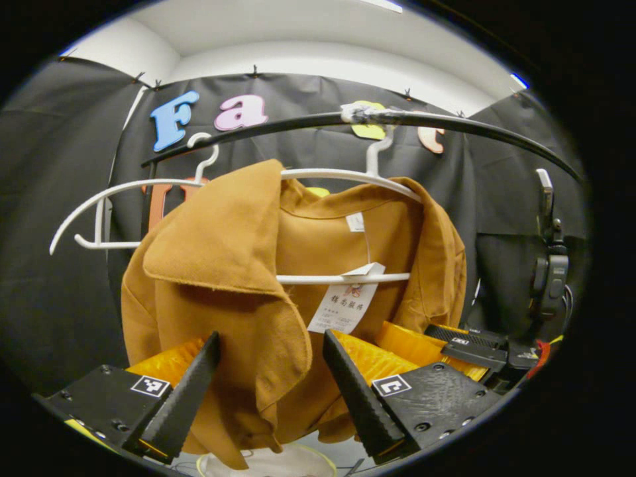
[request] which is nearer, the surface at (389, 217) or the surface at (426, 178)
Use a full sentence.
[reply] Of the surface at (389, 217) and the surface at (426, 178), the lower depth value goes to the surface at (389, 217).
[request] I'm wondering how far the surface at (379, 231) is from the surface at (426, 178). Use a full sentence.
[reply] Measured point to point, the surface at (426, 178) and the surface at (379, 231) are 29.8 in apart.
[request] Find the depth of the surface at (220, 145). Use a full sentence.
[reply] The surface at (220, 145) sits 27.3 in from the camera.
[request] Which is nearer to us in this shot, the surface at (357, 322) or the surface at (353, 112)? Use a full sentence.
[reply] Between the surface at (357, 322) and the surface at (353, 112), the one closer to the camera is the surface at (353, 112).
[request] How far away does the surface at (379, 231) sit from the point where this was shot? Use a full sentence.
[reply] From the viewpoint of this photo, the surface at (379, 231) is 7.3 in away.
[request] What's the depth to the surface at (187, 336)? Use a full sentence.
[reply] From the viewpoint of this photo, the surface at (187, 336) is 4.2 in away.
